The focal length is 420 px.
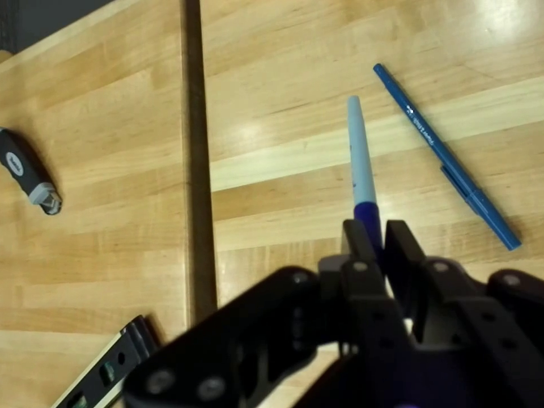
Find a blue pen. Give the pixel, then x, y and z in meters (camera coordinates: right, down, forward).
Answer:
(443, 153), at (0.109, -0.032, 0.255)

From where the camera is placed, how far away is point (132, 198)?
16.92 inches

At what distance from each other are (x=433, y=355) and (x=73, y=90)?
508 millimetres

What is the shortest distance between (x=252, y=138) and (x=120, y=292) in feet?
0.71

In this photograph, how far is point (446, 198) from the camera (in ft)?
0.85

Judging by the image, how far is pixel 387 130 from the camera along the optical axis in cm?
28.6

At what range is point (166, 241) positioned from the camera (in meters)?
0.40

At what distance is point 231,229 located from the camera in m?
0.36

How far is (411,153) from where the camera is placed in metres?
0.28

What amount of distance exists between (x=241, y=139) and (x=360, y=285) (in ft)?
0.86

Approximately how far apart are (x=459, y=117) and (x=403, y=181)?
2.11 inches

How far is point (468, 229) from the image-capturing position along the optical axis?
0.822ft

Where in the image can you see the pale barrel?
(361,153)

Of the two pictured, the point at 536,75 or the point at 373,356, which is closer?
the point at 373,356

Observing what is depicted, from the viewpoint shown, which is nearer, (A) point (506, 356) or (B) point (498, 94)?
(A) point (506, 356)

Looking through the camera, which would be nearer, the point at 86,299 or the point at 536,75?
the point at 536,75

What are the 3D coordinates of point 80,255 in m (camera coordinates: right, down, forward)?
(-0.208, 0.056, 0.471)

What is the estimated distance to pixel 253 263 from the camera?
13.53 inches

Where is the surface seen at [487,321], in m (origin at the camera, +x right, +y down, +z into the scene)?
(0.049, 0.027, 0.092)
